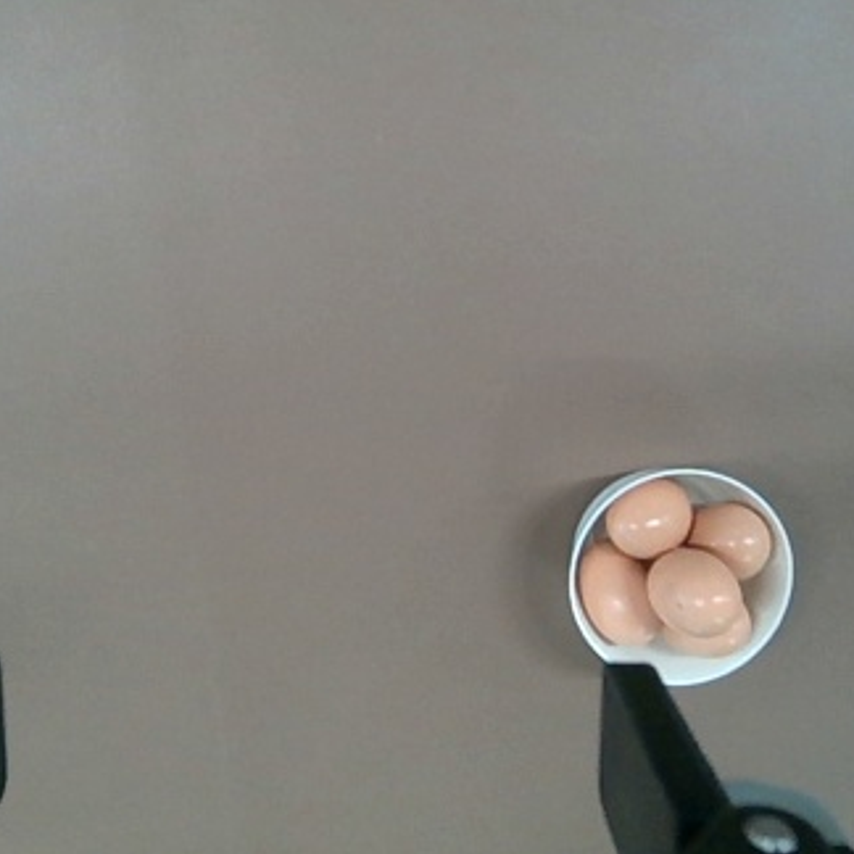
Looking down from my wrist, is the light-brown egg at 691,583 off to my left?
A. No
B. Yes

A

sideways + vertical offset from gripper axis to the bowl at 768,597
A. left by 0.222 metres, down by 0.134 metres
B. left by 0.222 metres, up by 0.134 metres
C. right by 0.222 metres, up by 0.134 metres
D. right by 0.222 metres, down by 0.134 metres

D

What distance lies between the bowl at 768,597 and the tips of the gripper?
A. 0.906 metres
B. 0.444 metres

B

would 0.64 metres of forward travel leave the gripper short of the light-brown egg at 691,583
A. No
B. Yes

A

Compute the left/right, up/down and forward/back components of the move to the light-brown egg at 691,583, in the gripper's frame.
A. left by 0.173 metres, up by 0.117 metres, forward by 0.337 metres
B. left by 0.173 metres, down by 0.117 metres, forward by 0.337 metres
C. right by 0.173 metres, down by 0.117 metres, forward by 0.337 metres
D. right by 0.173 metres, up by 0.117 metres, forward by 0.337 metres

C

